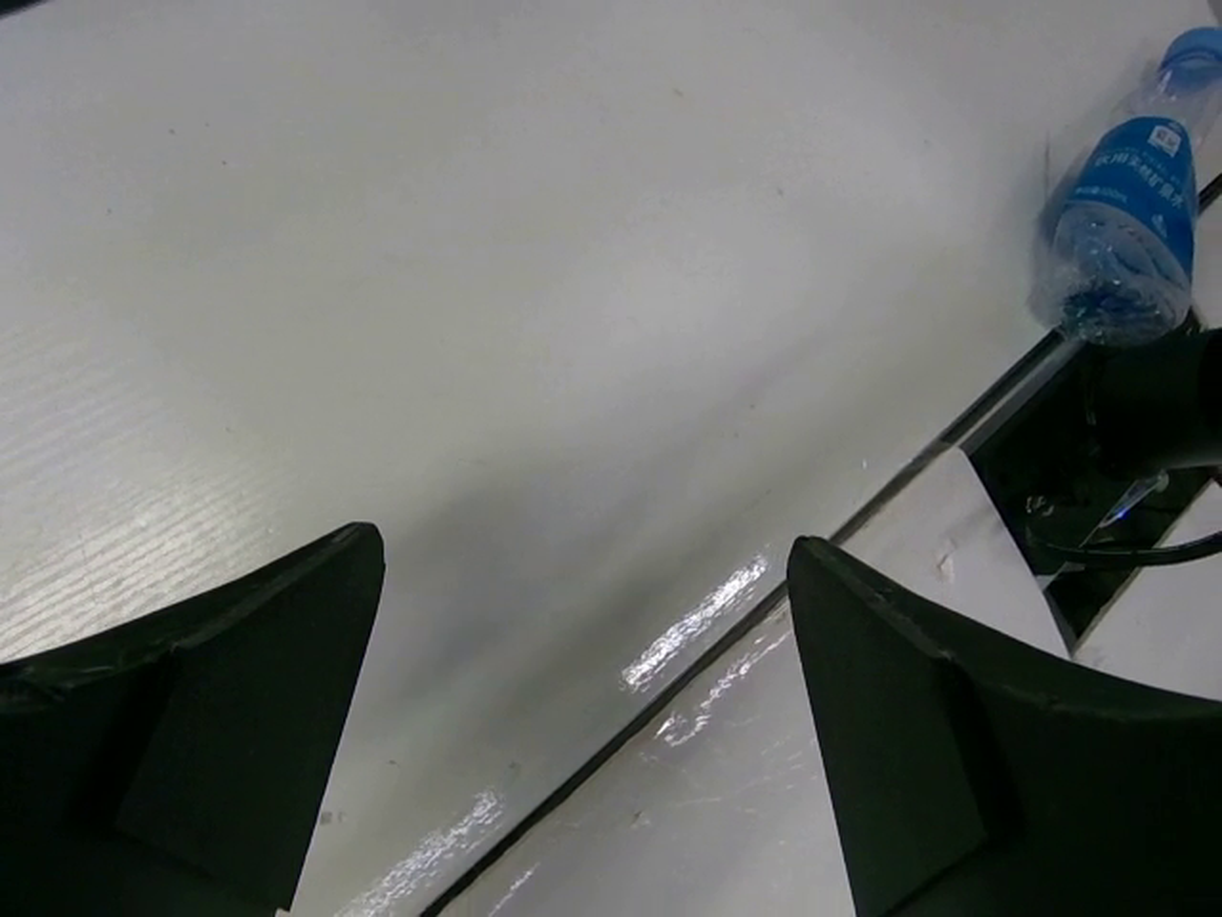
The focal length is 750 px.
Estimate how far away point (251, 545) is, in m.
0.234
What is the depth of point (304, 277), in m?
0.251
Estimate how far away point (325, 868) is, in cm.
22.9
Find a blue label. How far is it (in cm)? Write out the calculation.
Location: (1138, 170)
Endpoints: (1095, 149), (1197, 207)
Apparent span = √((1197 - 1095)² + (207 - 149)²) = 117 px
True span ≈ 6.1 cm
Depth = focal length · true span / apparent span = 750 · 6.1 / 117 = 39.1 cm
